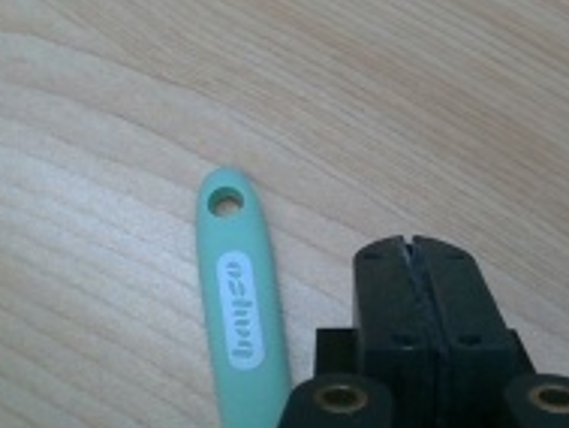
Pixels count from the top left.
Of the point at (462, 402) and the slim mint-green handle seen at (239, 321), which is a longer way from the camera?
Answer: the slim mint-green handle seen at (239, 321)
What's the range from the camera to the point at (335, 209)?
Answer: about 14.0 cm
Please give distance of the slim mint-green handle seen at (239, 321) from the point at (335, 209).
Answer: about 3.2 cm
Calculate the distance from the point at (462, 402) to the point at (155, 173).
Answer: about 9.2 cm
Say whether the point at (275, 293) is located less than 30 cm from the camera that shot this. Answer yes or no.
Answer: yes
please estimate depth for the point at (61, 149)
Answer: about 15.2 cm
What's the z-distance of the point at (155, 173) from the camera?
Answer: about 14.7 cm
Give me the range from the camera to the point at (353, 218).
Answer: about 13.9 cm
